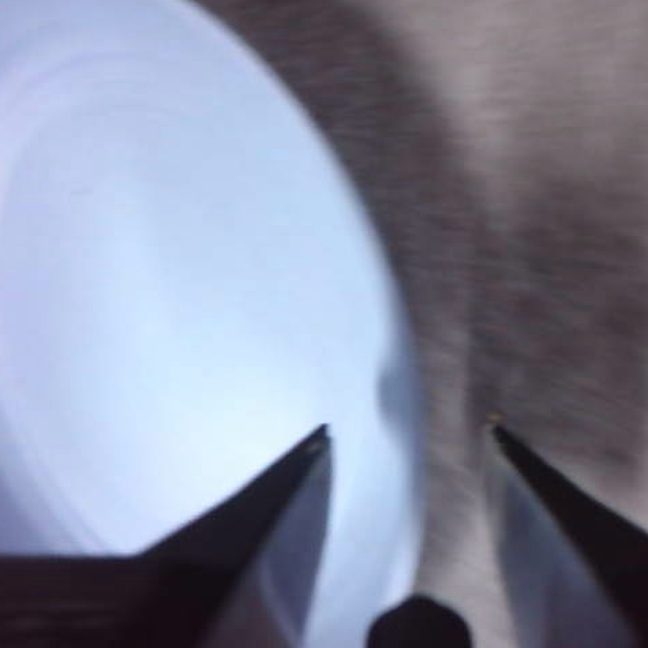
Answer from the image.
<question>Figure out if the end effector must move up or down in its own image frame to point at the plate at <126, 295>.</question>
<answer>up</answer>
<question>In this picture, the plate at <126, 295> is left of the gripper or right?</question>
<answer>left</answer>
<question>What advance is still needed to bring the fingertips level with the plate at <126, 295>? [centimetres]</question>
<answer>6.6</answer>
